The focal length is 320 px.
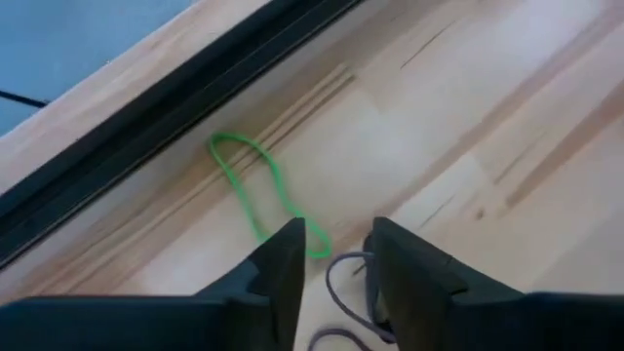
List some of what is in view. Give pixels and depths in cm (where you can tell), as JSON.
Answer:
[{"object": "green rubber band", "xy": [255, 190]}, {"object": "dark rail", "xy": [167, 108], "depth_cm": 13.0}]

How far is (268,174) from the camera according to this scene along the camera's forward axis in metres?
0.155

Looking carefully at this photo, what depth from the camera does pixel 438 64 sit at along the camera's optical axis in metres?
0.166

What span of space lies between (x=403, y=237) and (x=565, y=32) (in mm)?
178

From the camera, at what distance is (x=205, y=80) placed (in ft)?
0.434

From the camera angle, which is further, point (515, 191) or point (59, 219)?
point (515, 191)

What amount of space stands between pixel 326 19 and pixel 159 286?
150 millimetres

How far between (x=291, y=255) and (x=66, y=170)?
11.1cm

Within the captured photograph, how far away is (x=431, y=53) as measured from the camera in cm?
16.5

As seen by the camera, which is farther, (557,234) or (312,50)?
(557,234)

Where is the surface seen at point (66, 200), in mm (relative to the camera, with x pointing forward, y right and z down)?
(131, -104, 9)

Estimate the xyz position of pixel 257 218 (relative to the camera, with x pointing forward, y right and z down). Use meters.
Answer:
(0.155, -0.028, 0.020)

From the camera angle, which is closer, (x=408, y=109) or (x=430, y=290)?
(x=430, y=290)

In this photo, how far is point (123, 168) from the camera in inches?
5.48

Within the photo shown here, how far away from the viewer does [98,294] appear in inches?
5.74

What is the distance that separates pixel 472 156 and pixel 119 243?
184mm

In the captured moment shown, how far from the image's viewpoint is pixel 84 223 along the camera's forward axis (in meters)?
0.143

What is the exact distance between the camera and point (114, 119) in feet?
0.414
